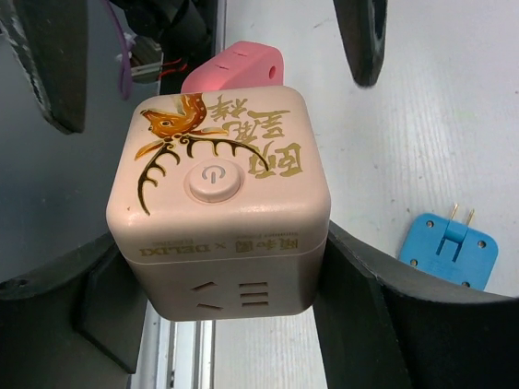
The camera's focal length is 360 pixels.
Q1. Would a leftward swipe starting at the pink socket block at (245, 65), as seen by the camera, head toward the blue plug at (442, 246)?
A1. No

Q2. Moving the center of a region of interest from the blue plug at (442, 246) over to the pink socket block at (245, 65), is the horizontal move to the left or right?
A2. Left

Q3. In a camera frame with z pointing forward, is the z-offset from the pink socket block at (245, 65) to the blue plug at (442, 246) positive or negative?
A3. Positive

